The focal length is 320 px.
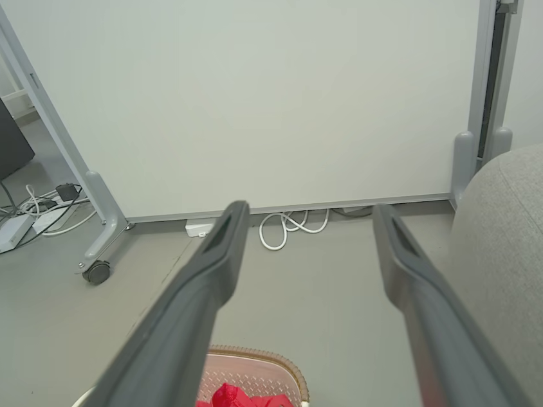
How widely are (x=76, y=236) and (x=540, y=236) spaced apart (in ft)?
4.170

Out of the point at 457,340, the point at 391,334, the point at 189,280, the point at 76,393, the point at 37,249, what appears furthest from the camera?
the point at 37,249

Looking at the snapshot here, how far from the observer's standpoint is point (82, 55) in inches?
28.69

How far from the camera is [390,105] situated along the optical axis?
2.116ft

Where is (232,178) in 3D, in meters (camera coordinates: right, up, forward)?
(-0.100, 0.066, 0.843)

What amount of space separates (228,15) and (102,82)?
0.342m

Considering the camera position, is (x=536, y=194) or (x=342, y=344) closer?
(x=536, y=194)

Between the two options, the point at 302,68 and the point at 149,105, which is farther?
the point at 149,105

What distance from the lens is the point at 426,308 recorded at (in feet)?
0.211

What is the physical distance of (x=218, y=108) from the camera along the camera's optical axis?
73.6 cm

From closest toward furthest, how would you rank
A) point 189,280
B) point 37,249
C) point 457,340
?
point 457,340, point 189,280, point 37,249

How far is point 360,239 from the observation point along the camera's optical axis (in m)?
0.796

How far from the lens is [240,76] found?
681 millimetres

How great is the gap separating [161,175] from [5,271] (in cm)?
63.4

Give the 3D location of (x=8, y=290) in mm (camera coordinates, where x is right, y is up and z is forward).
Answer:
(-747, -250, 975)

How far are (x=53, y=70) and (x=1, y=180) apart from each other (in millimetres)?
1439

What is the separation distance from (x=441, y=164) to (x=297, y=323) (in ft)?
1.595

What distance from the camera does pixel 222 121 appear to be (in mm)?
752

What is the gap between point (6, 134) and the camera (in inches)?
75.26

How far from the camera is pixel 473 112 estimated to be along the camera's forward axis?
0.614 metres

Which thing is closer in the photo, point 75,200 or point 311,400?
point 311,400

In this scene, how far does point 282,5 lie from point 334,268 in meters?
0.565

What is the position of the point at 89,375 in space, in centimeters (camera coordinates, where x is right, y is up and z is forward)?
(-35.9, -34.1, 66.5)
